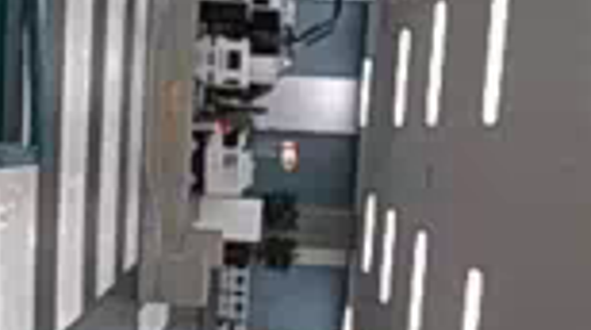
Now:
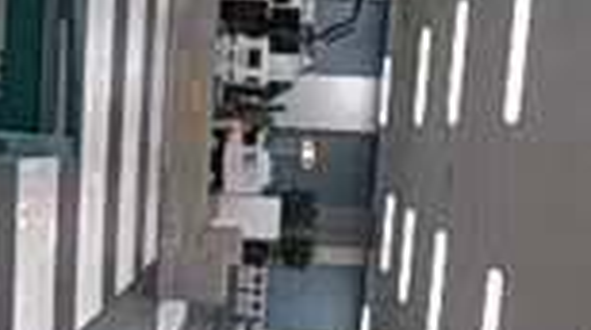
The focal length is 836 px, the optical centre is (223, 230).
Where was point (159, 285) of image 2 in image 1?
[140, 288]
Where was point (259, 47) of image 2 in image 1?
[239, 49]
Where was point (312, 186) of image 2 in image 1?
[293, 187]
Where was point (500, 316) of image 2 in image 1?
[481, 316]
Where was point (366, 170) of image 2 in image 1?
[347, 171]
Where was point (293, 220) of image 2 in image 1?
[274, 222]
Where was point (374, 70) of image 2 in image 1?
[353, 72]
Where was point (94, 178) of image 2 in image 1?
[73, 181]
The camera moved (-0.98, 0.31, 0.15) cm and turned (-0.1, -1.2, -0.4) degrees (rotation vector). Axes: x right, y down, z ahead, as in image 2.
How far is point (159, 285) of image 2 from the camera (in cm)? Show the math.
In image 1: (140, 288)
Lens distortion: small
Corrected for the turn = (140, 288) rotated by (0.1, 1.2, 0.4) degrees = (157, 286)
Parallax in x = 157 − 159 = -2 px, too small to triangulate
Depth ≈ 675.3 cm
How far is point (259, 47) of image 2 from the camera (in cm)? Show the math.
In image 1: (239, 49)
Lens distortion: small
Corrected for the turn = (239, 49) rotated by (0.1, 1.2, 0.4) degrees = (258, 48)
Parallax in x = 258 − 259 = -1 px, too small to triangulate
Depth ≈ 904.0 cm
